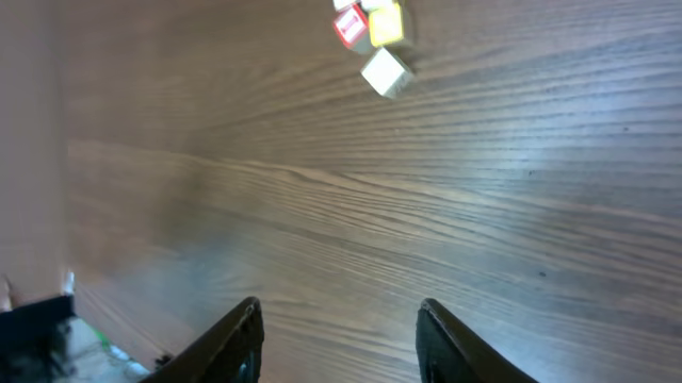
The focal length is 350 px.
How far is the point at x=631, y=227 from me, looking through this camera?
24.2 cm
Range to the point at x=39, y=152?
78.2 cm
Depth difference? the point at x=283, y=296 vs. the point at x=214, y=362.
37.9 cm
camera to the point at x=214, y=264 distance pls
51.8 cm
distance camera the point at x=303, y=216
41.2 cm
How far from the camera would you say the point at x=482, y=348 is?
6.5 cm
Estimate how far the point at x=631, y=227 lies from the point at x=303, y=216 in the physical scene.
30.2 cm
